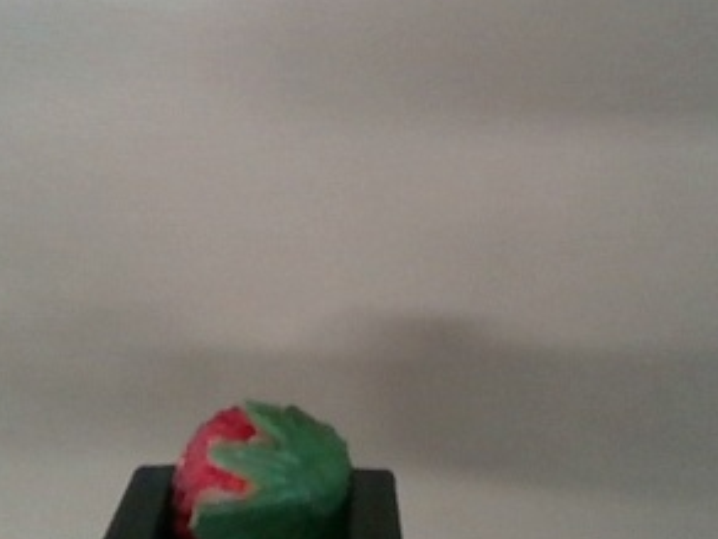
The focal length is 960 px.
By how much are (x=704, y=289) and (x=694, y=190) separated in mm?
22

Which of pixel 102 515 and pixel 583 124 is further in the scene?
pixel 102 515

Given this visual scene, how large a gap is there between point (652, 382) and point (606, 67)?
7.1 centimetres

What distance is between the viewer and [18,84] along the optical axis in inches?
7.73

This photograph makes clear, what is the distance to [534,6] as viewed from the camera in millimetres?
182

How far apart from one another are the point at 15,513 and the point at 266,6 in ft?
0.469

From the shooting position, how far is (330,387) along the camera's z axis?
0.220 metres

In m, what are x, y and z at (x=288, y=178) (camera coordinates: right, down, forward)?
(-0.015, -0.019, 0.200)

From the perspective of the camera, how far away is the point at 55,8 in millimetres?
189

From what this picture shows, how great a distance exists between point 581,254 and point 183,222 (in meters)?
0.085

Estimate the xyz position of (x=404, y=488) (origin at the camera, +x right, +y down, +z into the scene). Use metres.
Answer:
(0.010, 0.051, 0.229)

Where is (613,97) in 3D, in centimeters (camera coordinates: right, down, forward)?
(5.0, -3.4, 18.8)

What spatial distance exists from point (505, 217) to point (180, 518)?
0.301ft

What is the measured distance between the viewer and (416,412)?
22.0cm

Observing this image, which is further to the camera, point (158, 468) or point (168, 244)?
point (168, 244)

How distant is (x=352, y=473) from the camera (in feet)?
0.523

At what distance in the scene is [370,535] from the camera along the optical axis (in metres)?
0.140

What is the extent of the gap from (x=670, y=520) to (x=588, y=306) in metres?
0.058

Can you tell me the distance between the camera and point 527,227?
0.658 ft

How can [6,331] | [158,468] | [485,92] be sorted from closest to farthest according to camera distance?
[158,468] < [485,92] < [6,331]

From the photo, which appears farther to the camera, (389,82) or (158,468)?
(389,82)

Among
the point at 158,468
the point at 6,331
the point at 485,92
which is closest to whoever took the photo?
the point at 158,468

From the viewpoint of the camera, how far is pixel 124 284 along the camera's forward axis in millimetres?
213
